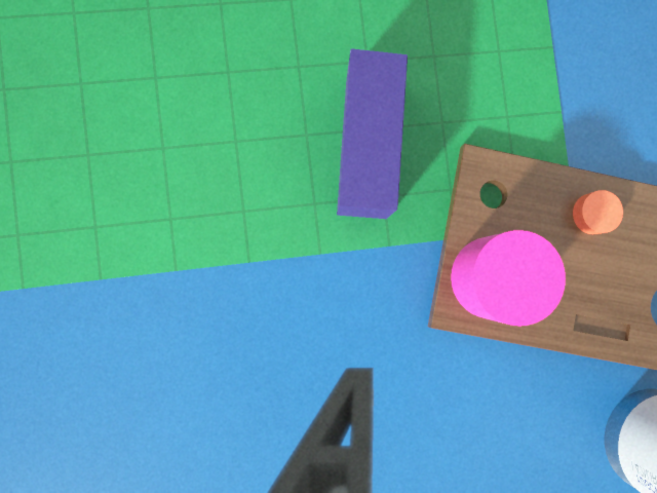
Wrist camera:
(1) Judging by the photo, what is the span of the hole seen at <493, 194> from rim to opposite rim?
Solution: 1.5 cm
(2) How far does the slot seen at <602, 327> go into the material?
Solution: 0.3 cm
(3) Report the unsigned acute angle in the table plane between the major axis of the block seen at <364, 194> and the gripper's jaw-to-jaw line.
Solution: 86 deg
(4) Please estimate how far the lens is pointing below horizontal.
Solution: 87 deg
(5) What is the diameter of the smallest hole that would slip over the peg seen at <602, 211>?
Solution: 2.2 cm
